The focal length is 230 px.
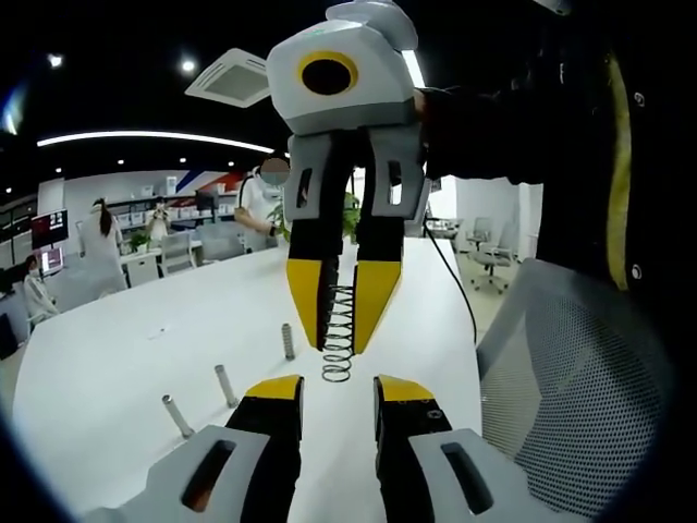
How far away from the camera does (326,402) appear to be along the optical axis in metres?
0.24

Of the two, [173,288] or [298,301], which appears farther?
[173,288]

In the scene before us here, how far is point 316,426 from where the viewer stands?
200mm

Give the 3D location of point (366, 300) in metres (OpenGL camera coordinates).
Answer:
(0.011, -0.013, -0.106)

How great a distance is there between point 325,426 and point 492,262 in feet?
10.85

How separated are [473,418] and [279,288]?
613 mm

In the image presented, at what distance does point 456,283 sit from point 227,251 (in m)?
2.46

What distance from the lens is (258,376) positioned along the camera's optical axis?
281 millimetres

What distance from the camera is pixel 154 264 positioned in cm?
210.5

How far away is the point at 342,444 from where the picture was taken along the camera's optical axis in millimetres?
177

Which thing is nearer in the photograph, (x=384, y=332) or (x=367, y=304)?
(x=367, y=304)

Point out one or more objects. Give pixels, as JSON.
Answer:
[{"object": "grey mesh chair", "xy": [566, 381]}, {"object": "spring", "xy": [339, 316]}]

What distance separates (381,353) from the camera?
33.5 cm

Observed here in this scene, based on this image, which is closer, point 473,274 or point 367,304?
point 367,304

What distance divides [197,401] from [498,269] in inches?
177.89

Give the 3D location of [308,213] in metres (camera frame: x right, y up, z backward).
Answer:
(-0.018, 0.032, -0.122)

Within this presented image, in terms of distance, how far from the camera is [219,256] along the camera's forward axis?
7.551 feet

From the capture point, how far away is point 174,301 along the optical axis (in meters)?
0.56
